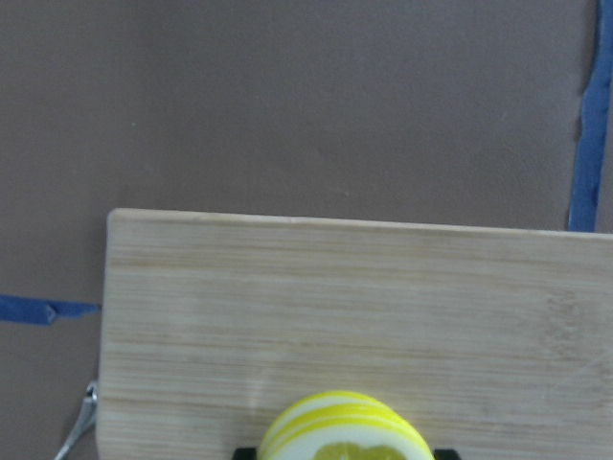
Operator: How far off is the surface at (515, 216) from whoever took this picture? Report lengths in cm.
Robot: Maybe 16.6 cm.
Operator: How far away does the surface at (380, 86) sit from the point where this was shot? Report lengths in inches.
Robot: Roughly 6.6 in from the viewpoint.
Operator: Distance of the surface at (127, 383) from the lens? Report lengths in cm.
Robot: Approximately 15.4 cm.
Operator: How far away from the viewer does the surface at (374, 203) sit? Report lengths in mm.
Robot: Estimated at 169 mm.
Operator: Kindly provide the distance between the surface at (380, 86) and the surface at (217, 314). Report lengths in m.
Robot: My estimate is 0.103 m.
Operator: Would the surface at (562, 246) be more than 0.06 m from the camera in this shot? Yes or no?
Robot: yes
